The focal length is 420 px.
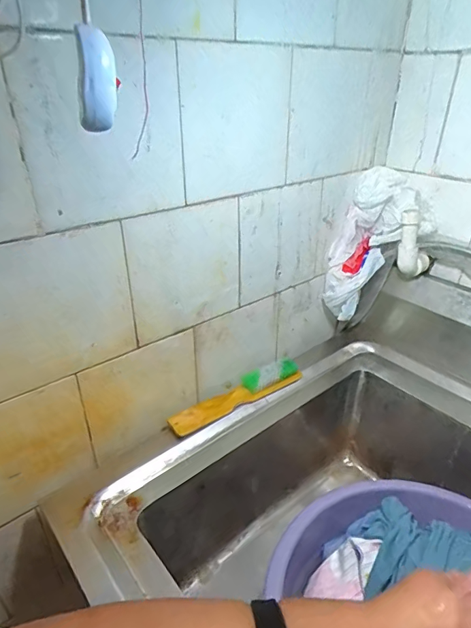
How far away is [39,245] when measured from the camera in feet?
1.21

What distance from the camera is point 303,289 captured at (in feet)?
2.10

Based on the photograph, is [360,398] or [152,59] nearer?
[152,59]

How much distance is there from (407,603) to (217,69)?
475 mm

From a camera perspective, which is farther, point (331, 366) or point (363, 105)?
point (331, 366)

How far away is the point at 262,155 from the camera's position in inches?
19.35

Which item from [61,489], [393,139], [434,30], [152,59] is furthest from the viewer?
[393,139]

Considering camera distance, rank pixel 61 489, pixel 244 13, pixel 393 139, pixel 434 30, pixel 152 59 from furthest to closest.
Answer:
pixel 393 139 → pixel 434 30 → pixel 61 489 → pixel 244 13 → pixel 152 59

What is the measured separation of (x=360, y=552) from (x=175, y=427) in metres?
0.25

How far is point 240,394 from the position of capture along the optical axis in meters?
0.57

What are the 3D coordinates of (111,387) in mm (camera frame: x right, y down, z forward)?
(-142, 84, 478)

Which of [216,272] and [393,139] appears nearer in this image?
[216,272]

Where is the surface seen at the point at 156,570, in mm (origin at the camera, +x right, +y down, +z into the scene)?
(-76, 245, 399)

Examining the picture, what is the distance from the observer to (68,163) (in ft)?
1.20

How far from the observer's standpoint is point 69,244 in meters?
0.39

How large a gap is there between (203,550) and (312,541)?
0.15 metres

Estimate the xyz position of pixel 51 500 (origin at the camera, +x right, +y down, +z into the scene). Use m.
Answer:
(-0.205, 0.208, 0.465)

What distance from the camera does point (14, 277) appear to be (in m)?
0.37

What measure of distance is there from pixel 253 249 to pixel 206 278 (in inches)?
3.10

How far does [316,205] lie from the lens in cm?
58.7

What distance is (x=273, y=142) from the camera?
0.50 metres

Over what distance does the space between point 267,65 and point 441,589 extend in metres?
0.50

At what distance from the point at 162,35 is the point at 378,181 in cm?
35.2
